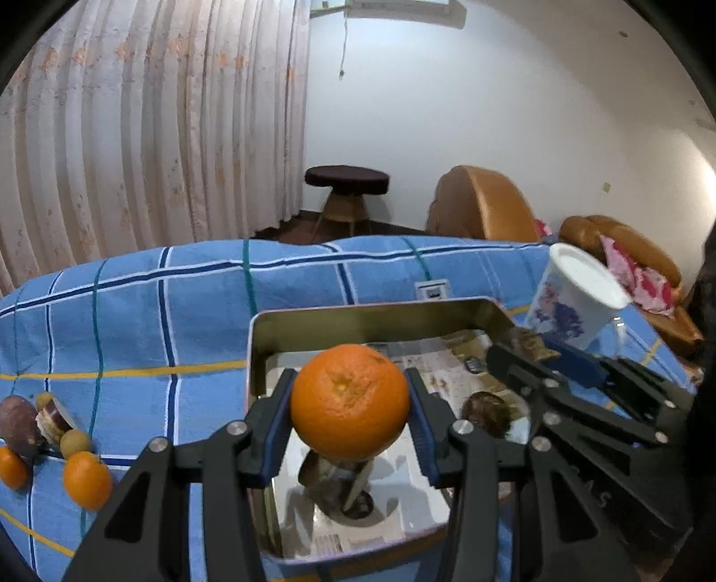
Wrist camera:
The camera depth at point (240, 225) is 162.6 cm.
Between point (577, 310) and point (196, 109), the distance is 147.4 cm.
Point (319, 365) and point (240, 225) sit about 176.8 cm from each other.
The depth of point (196, 109) exceeds that of point (188, 444) by 81.1 cm.
